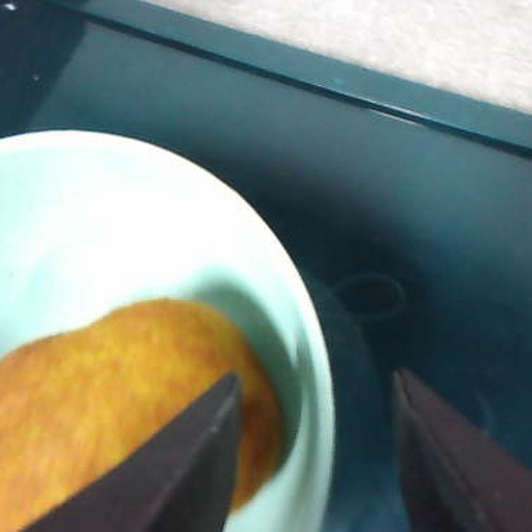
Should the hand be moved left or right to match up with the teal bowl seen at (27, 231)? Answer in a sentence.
Relative to the end effector, the teal bowl seen at (27, 231) falls on the left.

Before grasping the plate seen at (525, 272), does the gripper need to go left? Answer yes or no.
No

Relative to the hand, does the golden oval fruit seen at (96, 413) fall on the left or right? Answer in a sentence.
Relative to the end effector, the golden oval fruit seen at (96, 413) falls on the left.

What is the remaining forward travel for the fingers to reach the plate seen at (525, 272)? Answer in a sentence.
Measured along the approach axis, the fingertips are short of the plate seen at (525, 272) by 4.8 centimeters.

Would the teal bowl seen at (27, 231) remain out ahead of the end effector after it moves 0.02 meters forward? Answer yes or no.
Yes

